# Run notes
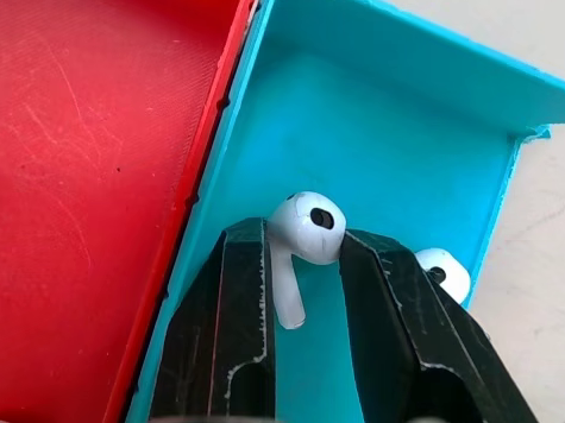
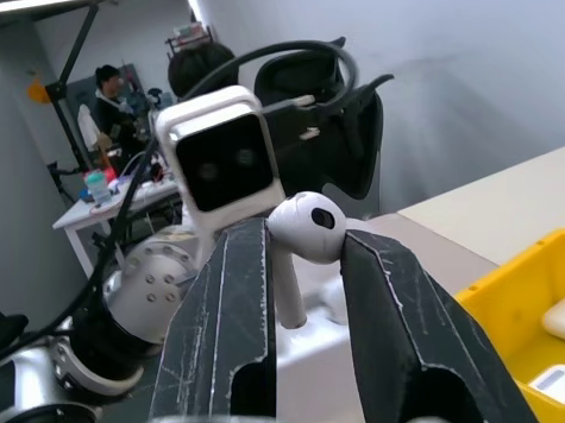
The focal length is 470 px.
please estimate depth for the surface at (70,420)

From the lens, the surface at (70,420) is about 29.4 cm away.

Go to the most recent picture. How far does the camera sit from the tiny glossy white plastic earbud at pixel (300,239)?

The tiny glossy white plastic earbud at pixel (300,239) has a depth from the camera of 9.9 cm.

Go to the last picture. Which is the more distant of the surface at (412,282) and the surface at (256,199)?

Of the surface at (412,282) and the surface at (256,199), the more remote from the camera is the surface at (256,199).

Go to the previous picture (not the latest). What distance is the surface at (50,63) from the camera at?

In camera coordinates, the surface at (50,63) has a depth of 10.2 cm.

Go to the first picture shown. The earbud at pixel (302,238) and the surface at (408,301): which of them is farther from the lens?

Out of the earbud at pixel (302,238) and the surface at (408,301), the one further from the camera is the earbud at pixel (302,238).

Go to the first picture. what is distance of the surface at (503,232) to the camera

The distance between the lens and the surface at (503,232) is 12.6 cm.

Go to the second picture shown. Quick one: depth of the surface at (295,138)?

The estimated depth of the surface at (295,138) from the camera is 22.7 cm.

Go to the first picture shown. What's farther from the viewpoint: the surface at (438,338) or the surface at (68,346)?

Of the surface at (438,338) and the surface at (68,346), the more remote from the camera is the surface at (68,346).

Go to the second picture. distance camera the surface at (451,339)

The photo places the surface at (451,339) at a depth of 6.5 cm.

